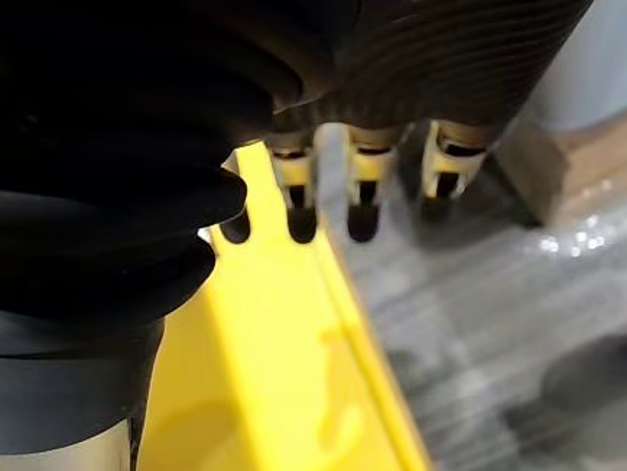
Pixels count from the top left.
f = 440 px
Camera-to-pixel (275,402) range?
424 mm
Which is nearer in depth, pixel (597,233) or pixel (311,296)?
pixel (311,296)
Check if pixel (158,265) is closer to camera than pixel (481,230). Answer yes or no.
yes
